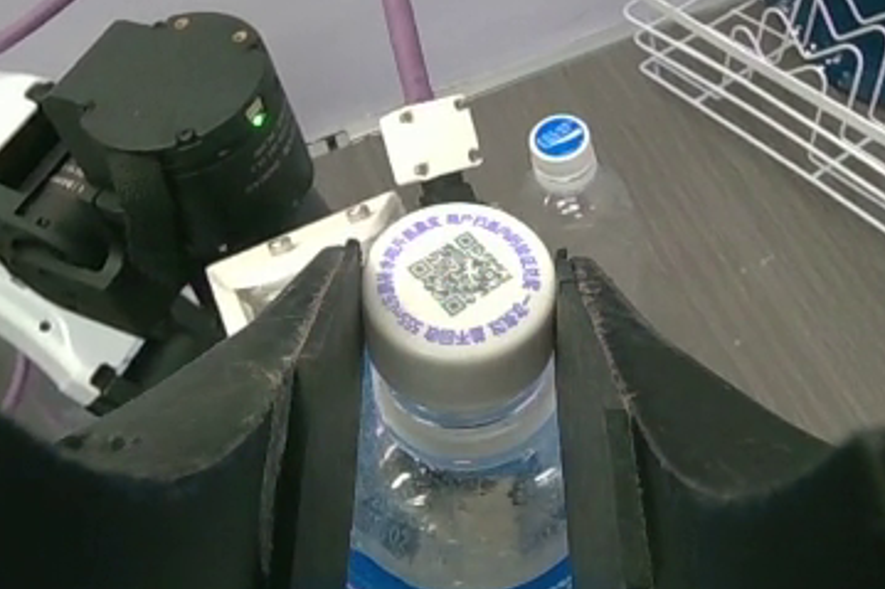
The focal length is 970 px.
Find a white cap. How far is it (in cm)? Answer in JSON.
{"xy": [459, 274], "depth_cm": 13.7}
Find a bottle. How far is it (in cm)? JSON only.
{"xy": [573, 200], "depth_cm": 48.2}
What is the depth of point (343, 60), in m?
0.82
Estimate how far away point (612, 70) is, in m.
0.79
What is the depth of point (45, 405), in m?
0.68
